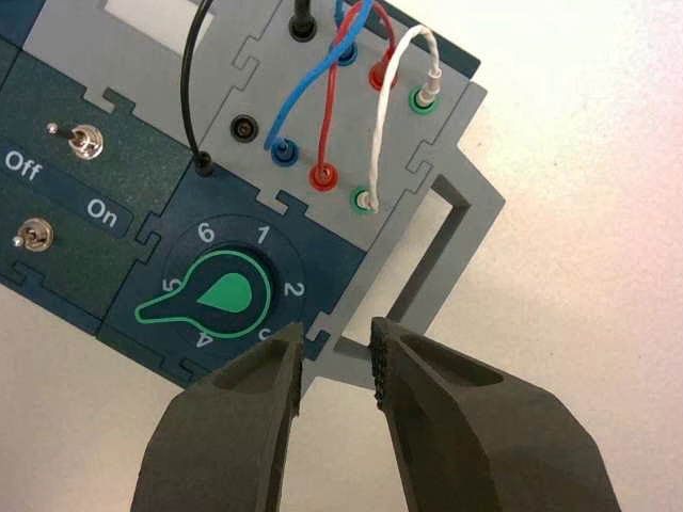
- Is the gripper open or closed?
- Partly open
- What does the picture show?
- A gripper is poised over a pale surface near a grey and dark teal panel with a numbered rotary knob, toggle switches, and coloured wires plugged into sockets.
- Is the green-ringed sockets seen at (423, 101) more than 40 centimeters from where the picture was taken? Write 1 for yes and 0 for no.
- 0
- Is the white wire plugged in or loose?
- Plugged in at both ends
